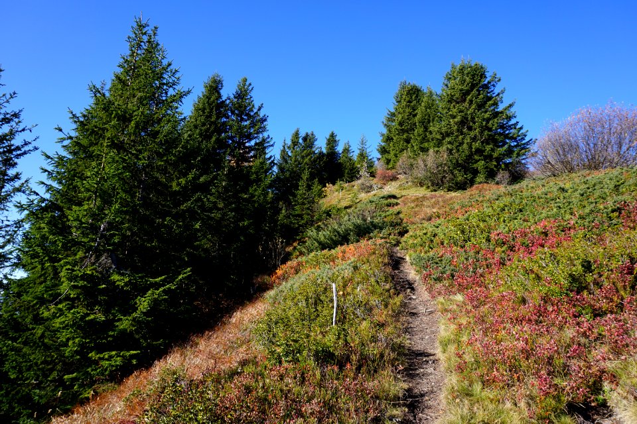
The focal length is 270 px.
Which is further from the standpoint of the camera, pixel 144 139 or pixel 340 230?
pixel 340 230

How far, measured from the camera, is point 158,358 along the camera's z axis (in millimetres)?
9188

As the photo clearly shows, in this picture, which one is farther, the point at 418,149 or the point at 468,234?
the point at 418,149

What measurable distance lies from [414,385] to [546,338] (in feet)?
9.05

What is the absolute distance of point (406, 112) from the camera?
3994 cm

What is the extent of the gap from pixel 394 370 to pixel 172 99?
43.0 feet

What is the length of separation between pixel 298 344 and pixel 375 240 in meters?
9.79

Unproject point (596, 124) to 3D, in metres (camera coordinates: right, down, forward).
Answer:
(21.10, -6.68, 20.72)

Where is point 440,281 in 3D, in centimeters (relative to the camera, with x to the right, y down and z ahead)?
(453, 260, 1013)

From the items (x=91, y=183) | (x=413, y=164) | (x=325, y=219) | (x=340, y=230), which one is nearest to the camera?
(x=91, y=183)

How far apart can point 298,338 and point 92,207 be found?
25.2 ft

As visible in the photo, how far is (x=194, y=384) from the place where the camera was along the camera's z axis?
5.68 meters

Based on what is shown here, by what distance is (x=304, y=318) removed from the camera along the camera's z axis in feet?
28.1

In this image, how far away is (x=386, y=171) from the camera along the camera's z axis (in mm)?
36656

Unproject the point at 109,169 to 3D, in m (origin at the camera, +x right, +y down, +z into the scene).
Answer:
(-6.96, -1.43, 9.09)

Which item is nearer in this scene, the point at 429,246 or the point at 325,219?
the point at 429,246

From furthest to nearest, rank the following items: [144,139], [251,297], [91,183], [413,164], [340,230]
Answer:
[413,164] → [340,230] → [251,297] → [144,139] → [91,183]

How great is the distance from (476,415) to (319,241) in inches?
527

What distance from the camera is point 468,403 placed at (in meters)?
4.83

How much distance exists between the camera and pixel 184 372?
251 inches

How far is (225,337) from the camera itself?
919cm

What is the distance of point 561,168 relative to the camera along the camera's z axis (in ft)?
73.3

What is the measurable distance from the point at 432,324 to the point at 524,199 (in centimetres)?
1005
